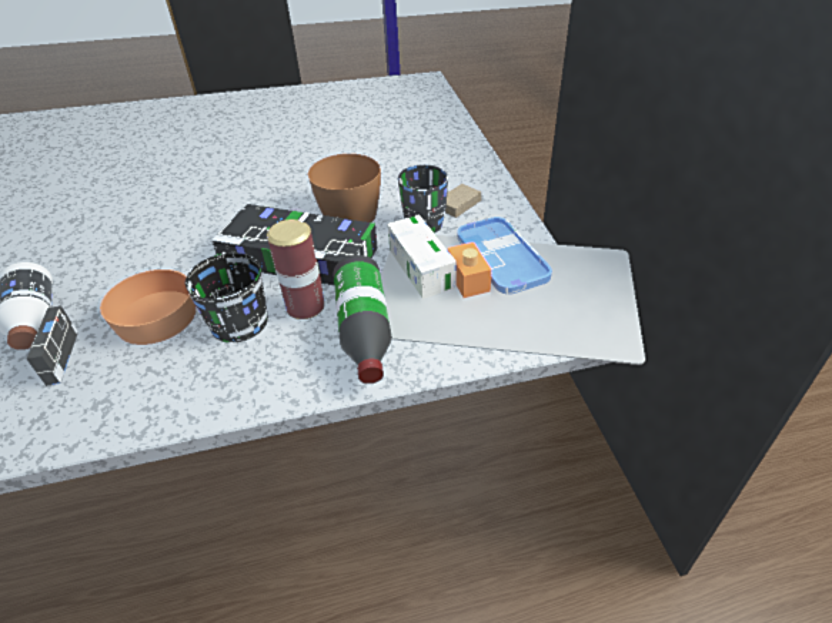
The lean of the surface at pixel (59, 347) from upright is 0 degrees.
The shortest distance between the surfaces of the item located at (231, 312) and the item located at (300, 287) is 1.7 cm.
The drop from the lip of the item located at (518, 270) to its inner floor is 0.9 cm.
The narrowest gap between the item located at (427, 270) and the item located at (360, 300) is 4.3 cm.
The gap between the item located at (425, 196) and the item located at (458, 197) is 1.6 cm.
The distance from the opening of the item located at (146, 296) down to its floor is 3.6 cm.
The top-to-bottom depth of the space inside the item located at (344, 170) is 8.1 cm.
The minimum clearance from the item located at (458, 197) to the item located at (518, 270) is 4.1 cm.
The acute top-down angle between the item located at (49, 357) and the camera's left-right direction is 78 degrees.
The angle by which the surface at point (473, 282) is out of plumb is 0 degrees.
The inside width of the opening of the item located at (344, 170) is 11.3 cm.
